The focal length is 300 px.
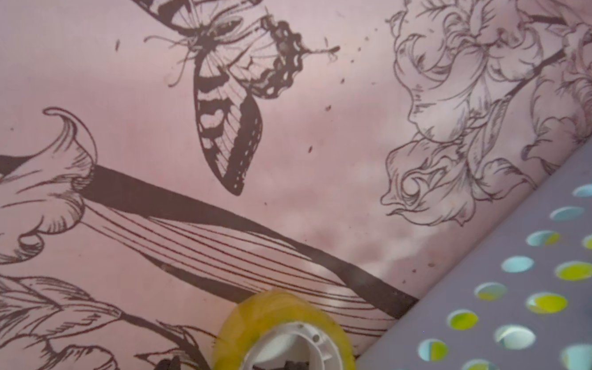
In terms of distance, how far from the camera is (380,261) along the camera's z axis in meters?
0.127

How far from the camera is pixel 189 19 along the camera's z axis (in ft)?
0.330

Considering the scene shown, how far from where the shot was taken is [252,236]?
0.105m

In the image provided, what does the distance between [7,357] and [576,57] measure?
0.263 m

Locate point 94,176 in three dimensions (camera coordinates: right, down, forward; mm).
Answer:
(-64, -3, 84)

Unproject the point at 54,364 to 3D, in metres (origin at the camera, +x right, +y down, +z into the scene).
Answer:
(-0.074, 0.052, 0.076)

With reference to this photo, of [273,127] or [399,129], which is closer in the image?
[273,127]

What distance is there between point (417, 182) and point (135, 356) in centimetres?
12.4

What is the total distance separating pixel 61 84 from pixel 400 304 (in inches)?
5.69

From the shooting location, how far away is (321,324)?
0.314 ft

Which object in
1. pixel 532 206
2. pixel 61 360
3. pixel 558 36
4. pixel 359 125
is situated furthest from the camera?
pixel 558 36

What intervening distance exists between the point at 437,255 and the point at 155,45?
0.134 meters

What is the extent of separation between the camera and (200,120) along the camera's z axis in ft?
0.328

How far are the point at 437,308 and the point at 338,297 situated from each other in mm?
35

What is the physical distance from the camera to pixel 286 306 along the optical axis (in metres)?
0.095

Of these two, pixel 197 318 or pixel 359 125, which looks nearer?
pixel 197 318

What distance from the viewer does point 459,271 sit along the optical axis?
0.133 meters

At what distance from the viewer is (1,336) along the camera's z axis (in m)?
0.070

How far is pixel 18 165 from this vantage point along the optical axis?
7.6cm

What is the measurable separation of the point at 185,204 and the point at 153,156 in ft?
0.060

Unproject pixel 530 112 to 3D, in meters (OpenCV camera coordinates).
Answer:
(0.104, -0.030, 0.165)

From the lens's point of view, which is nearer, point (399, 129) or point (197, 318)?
point (197, 318)

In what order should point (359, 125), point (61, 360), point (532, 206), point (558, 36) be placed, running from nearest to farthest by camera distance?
point (61, 360)
point (359, 125)
point (532, 206)
point (558, 36)
